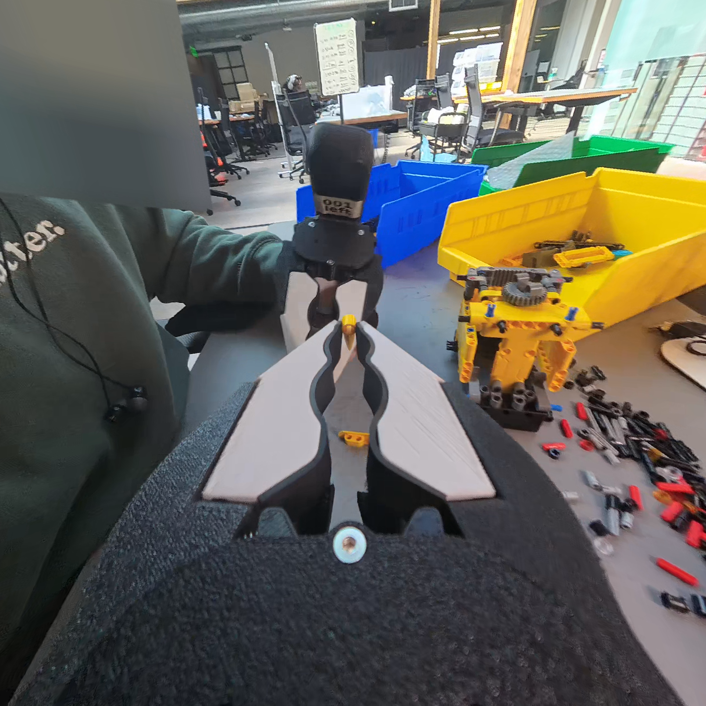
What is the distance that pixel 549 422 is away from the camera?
9.66 inches

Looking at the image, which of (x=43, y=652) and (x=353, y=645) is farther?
(x=43, y=652)

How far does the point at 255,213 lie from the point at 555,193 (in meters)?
3.441

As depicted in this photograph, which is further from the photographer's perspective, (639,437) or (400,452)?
(639,437)

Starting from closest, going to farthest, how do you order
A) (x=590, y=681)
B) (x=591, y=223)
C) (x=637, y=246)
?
(x=590, y=681), (x=637, y=246), (x=591, y=223)

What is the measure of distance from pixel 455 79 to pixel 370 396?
6171 millimetres

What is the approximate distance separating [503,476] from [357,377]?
0.787 feet

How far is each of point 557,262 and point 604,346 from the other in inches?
7.01

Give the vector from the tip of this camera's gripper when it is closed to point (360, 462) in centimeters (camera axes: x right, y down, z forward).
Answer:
(0.6, 10.1, 8.2)

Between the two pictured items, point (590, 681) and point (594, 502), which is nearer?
point (590, 681)

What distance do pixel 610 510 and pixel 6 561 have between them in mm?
343

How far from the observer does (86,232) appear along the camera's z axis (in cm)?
23.1

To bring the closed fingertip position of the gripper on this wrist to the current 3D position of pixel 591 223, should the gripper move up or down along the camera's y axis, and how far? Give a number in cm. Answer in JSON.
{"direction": "up", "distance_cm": 19.5}

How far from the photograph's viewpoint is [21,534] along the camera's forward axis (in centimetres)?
15.8

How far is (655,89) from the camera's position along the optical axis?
3.759 m

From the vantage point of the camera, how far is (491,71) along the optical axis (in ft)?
13.679

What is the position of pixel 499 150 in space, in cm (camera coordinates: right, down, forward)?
(33.6, -46.7, 68.2)

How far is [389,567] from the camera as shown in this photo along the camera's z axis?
0.049m

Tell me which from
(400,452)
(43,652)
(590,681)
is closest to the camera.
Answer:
(590,681)

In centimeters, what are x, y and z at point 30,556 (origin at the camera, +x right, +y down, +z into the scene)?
(-17.6, 11.1, 16.2)

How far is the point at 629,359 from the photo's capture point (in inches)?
11.43

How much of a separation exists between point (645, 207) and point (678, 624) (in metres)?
0.499

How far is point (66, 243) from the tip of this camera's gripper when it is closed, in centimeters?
22.7

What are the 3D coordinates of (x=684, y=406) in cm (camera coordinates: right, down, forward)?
(27.5, 4.4, 24.6)

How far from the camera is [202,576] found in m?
0.047

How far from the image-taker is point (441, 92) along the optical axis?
3.618 metres

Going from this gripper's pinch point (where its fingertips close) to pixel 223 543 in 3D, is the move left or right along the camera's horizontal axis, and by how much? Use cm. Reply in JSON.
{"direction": "left", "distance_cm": 2.4}
